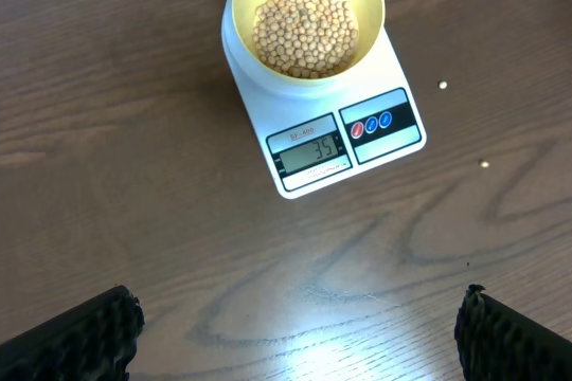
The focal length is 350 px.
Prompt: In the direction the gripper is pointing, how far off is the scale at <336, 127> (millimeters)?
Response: 243 millimeters.

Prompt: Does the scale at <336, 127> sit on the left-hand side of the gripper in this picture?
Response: No.

